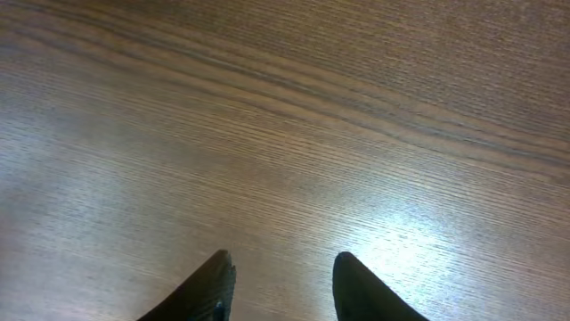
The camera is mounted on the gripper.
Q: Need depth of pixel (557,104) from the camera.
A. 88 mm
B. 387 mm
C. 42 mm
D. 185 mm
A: D. 185 mm
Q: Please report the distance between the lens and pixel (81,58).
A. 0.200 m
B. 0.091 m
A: A. 0.200 m
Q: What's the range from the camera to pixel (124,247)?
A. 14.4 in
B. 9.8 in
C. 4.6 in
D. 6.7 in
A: B. 9.8 in
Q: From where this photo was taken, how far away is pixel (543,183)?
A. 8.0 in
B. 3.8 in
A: A. 8.0 in
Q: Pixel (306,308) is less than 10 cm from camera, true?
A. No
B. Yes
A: A. No
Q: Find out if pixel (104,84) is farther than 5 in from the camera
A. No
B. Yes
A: B. Yes
